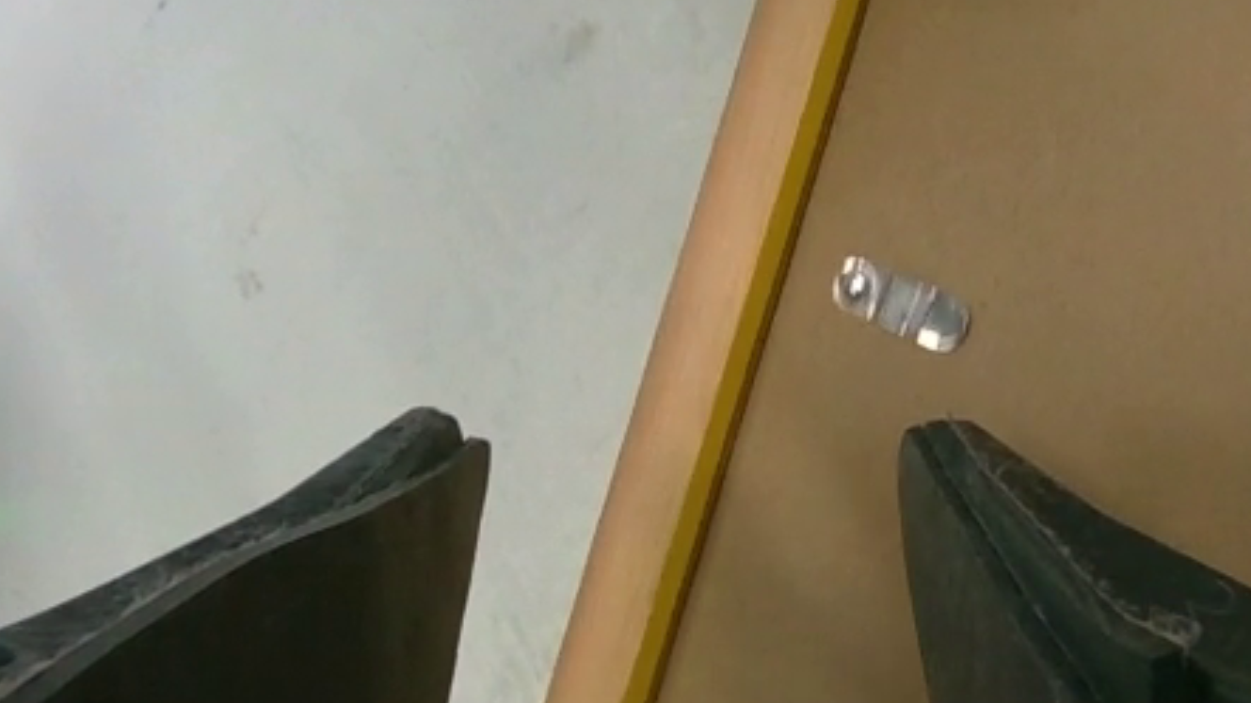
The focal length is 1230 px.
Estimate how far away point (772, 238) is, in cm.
20.4
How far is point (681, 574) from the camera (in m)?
0.21
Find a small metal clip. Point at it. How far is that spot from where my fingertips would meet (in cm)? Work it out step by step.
Where the fingertips would meet: pixel (682, 442), depth ~ 14.9 cm
Small metal clip: pixel (879, 295), depth ~ 19.6 cm
Ahead = object depth - fingertip depth = 19.6 - 14.9 = 4.7 cm
Right of the fingertips ~ 3.0 cm
Down from the fingertips ~ -1.8 cm
Distance = sqrt(ahead**2 + right**2 + down**2) = sqrt(4.7**2 + 3.0**2 + (-1.8)**2) = 5.9 cm
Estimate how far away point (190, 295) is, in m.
0.30
